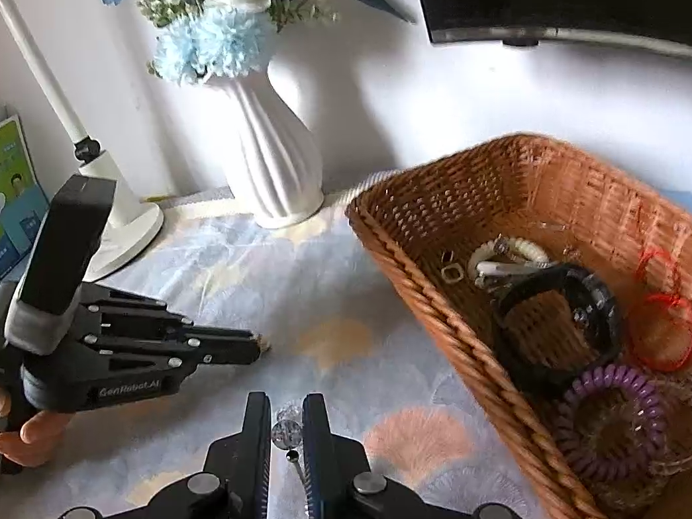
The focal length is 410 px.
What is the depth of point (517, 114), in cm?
31.6
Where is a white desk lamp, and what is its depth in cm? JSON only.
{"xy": [131, 231], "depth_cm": 49.2}
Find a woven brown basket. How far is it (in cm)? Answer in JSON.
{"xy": [528, 187], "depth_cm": 28.7}
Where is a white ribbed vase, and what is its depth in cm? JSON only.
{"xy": [271, 159], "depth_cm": 34.9}
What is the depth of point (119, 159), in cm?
56.9
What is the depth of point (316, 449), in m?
0.093
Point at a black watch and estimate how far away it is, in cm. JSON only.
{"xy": [594, 312], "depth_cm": 15.2}
